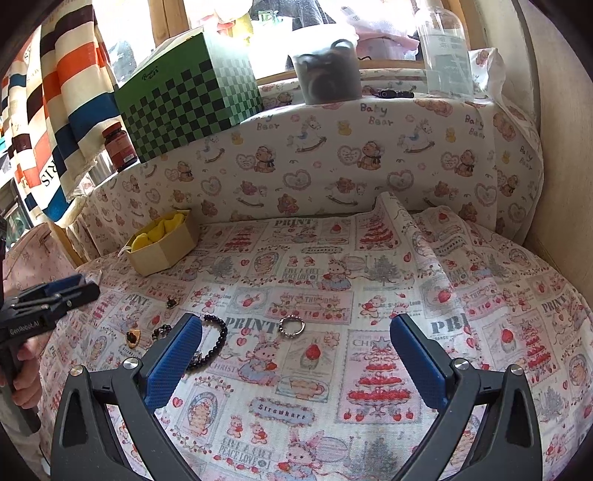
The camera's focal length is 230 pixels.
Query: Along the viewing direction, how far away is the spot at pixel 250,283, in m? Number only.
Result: 0.231
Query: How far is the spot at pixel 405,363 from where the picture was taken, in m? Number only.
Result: 0.085
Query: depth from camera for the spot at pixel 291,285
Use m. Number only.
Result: 0.214
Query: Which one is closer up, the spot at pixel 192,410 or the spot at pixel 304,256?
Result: spot at pixel 192,410
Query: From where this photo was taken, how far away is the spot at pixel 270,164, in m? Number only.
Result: 0.277
